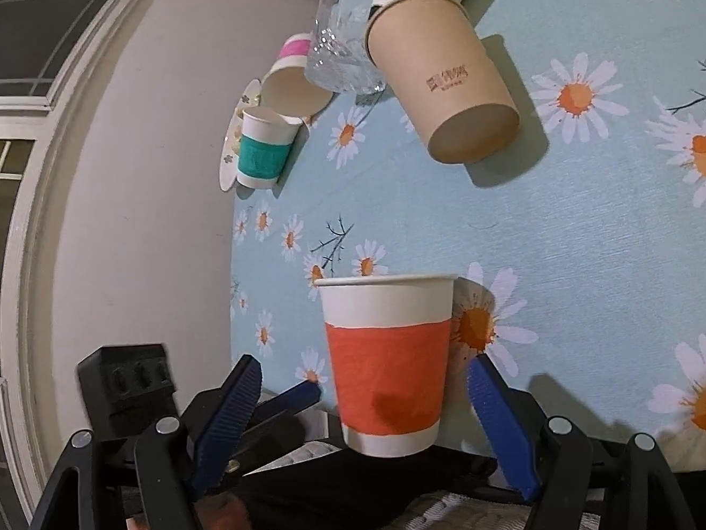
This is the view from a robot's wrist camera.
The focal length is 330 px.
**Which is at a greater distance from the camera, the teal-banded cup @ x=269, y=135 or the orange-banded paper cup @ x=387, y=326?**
teal-banded cup

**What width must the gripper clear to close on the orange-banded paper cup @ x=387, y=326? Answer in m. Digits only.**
0.056

